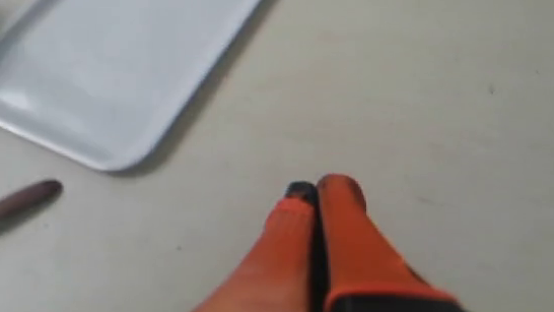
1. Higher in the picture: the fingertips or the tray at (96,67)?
the tray at (96,67)
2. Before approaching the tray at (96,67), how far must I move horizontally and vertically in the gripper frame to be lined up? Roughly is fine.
left: 18 centimetres, down: 6 centimetres
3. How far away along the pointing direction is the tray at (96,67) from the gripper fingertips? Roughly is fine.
approx. 29 centimetres
